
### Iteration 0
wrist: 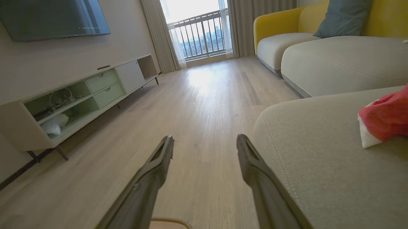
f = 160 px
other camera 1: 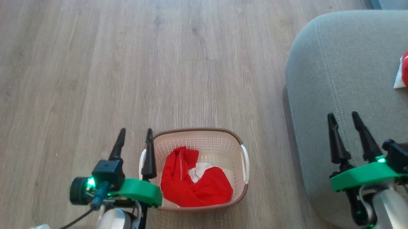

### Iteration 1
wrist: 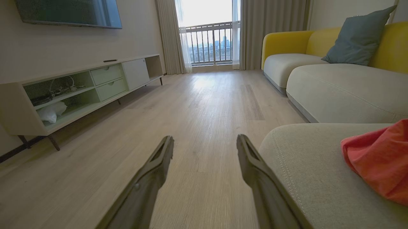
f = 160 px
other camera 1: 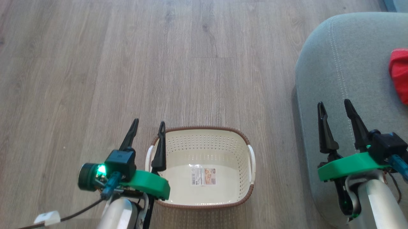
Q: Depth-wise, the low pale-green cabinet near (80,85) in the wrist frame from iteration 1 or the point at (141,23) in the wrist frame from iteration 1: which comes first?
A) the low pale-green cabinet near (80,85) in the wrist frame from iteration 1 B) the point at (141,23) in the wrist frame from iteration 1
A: A
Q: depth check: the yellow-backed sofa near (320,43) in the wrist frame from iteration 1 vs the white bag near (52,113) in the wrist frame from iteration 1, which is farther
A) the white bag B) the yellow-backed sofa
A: B
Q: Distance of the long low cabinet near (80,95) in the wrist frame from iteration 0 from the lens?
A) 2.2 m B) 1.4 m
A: B
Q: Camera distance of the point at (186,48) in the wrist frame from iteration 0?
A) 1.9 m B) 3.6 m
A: B
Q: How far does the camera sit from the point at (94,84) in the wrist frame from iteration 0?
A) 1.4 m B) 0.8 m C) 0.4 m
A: A
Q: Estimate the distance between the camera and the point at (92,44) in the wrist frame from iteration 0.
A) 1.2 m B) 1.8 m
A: B
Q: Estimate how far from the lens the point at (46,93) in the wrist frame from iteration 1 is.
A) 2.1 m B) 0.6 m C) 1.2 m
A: C
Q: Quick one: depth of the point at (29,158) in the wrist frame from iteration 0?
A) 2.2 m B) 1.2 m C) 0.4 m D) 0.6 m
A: B
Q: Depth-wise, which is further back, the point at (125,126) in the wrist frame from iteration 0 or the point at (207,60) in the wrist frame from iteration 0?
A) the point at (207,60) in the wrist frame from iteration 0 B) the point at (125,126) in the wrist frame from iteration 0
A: A
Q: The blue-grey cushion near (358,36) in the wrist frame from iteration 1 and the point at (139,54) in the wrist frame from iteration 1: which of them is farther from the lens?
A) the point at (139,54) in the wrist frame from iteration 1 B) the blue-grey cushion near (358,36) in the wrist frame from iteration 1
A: A
